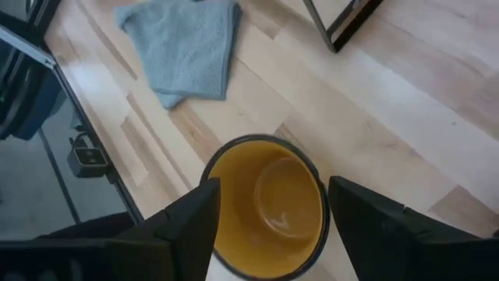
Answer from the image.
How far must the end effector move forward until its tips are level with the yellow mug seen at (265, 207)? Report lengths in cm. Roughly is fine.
approximately 14 cm
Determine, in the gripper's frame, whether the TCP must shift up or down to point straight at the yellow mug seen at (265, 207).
down
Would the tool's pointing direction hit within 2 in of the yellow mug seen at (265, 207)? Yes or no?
no
